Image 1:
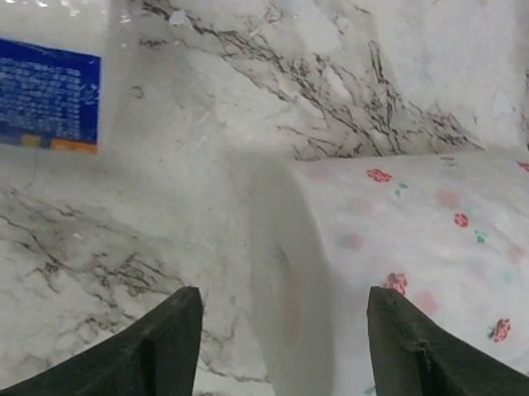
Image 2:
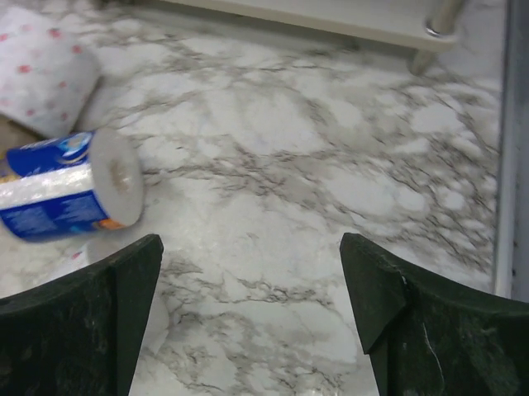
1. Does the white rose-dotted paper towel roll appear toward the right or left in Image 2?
left
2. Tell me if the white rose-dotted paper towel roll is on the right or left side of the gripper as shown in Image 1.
right
